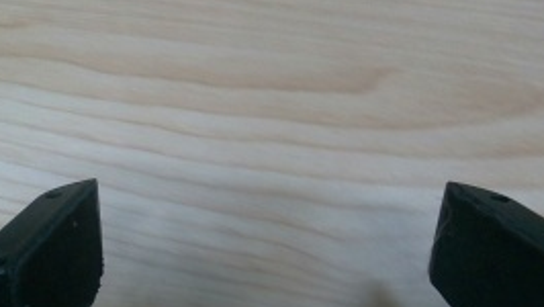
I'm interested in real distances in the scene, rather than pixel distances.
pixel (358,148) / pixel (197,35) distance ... 3 inches
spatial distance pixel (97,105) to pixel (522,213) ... 5 inches
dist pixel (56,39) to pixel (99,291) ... 4 inches
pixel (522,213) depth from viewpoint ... 3 inches
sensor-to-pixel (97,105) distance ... 6 inches
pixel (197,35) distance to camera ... 6 inches
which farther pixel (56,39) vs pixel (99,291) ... pixel (56,39)
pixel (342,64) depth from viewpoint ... 6 inches
